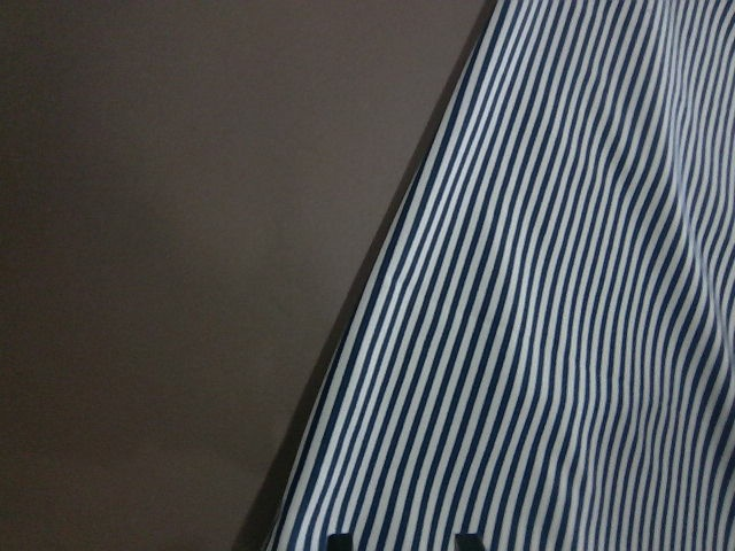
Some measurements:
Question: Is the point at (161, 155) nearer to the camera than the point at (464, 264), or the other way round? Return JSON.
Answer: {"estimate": "point at (161, 155)"}

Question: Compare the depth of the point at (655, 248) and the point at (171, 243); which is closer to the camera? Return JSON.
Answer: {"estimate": "point at (171, 243)"}

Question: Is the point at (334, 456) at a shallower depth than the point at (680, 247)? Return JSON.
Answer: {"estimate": true}

